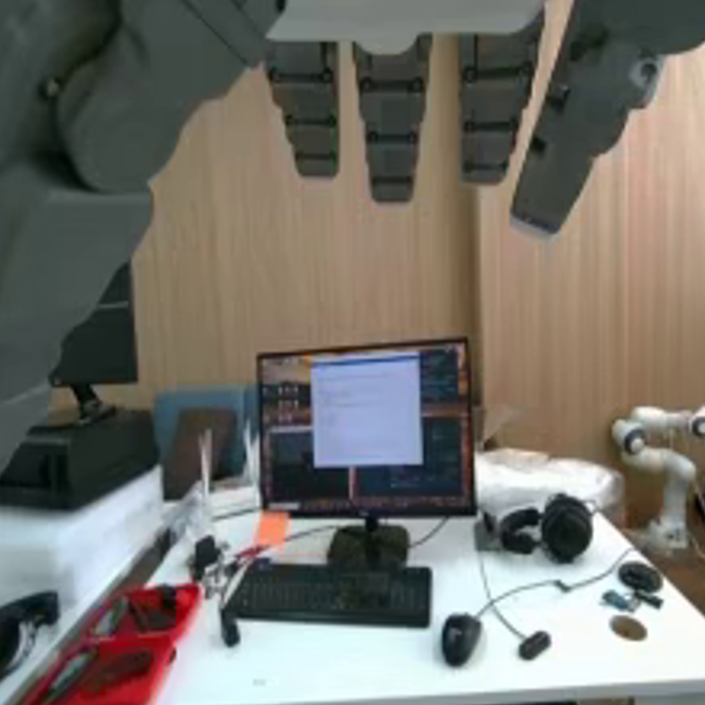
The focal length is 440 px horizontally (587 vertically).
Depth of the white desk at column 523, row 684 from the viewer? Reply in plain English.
About 712 mm from the camera.
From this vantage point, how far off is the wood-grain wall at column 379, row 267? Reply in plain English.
2639 mm from the camera.
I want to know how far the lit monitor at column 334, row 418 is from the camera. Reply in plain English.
Around 1097 mm.
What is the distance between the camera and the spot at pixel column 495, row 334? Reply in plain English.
I'd say 2437 mm.
